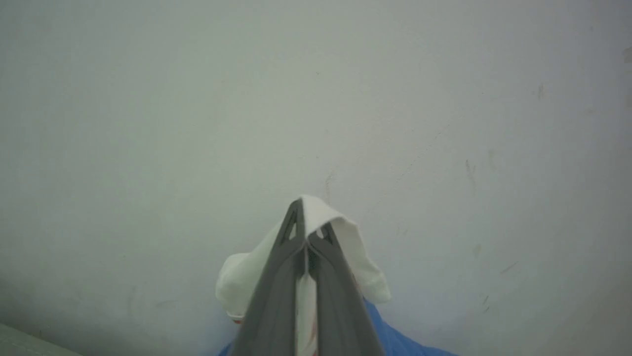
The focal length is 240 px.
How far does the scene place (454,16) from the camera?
193mm

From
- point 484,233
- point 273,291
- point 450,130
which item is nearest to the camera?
point 273,291

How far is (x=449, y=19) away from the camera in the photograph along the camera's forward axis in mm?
194

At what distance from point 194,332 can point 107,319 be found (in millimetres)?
109

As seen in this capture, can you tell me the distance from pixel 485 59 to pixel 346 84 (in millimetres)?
124

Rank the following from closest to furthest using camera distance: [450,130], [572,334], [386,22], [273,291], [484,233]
[273,291] → [386,22] → [450,130] → [484,233] → [572,334]

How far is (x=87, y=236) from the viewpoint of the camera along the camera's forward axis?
250mm

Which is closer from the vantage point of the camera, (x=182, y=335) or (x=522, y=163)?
(x=522, y=163)

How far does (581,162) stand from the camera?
25.1 centimetres

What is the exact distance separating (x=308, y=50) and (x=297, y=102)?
1.67 inches

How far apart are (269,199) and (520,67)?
26.3 centimetres

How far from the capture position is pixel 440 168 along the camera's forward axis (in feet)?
0.800

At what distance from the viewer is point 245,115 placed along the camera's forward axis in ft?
0.707

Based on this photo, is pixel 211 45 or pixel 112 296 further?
pixel 112 296

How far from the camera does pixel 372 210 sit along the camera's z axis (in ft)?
0.846

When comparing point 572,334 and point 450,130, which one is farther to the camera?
point 572,334

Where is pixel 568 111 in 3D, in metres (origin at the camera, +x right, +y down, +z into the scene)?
(0.251, -0.077, 0.228)

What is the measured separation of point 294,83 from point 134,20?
0.444ft

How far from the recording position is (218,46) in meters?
0.195

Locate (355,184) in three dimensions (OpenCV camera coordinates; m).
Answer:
(0.040, -0.004, 0.246)

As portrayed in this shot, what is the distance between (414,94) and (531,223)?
0.216 metres

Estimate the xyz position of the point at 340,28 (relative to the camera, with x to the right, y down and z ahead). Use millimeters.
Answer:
(20, -130, 193)

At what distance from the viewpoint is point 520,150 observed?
24.1 cm
